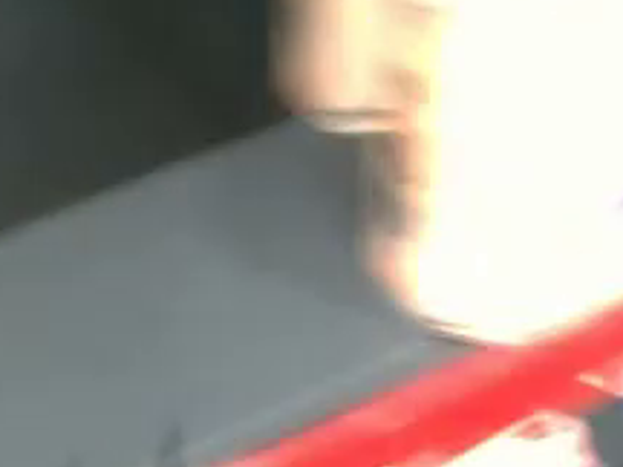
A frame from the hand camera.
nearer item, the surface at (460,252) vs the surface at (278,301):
surface at (460,252)
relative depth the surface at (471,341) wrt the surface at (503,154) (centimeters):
8.7
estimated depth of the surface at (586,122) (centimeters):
27.2
